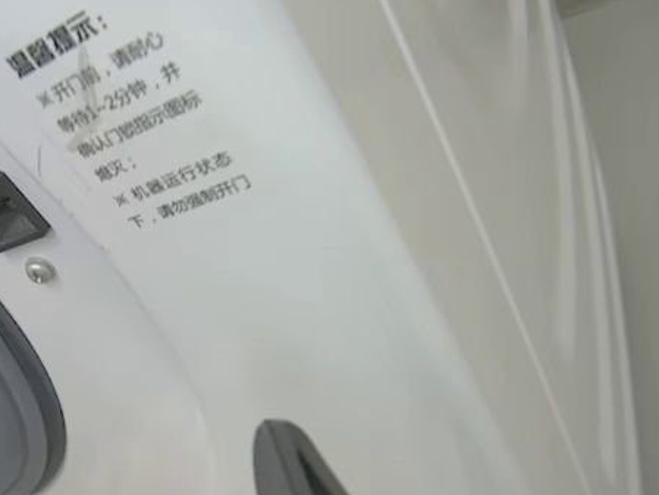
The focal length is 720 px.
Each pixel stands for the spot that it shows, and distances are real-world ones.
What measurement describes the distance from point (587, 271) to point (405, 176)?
0.31 metres

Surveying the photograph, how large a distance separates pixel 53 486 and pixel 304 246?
23.0 cm

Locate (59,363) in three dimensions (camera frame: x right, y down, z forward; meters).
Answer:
(-0.094, 0.039, 0.243)

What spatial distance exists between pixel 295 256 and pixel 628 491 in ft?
1.25

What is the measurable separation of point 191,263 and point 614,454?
339 millimetres

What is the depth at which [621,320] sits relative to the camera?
0.64 metres

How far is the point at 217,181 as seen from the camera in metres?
0.15

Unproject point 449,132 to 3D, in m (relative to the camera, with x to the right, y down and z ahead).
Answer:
(0.029, -0.029, 0.215)

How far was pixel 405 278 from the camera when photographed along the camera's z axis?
0.17 metres

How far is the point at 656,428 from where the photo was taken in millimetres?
606

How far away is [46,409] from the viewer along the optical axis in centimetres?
26.8

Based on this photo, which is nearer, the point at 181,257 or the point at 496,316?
the point at 181,257

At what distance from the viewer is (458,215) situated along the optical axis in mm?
209

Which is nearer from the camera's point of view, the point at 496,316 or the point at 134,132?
the point at 134,132

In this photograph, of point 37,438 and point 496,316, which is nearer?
point 496,316

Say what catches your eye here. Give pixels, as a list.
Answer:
- white washing machine (176, 384)

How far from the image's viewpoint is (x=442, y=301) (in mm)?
184

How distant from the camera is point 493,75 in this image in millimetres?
299
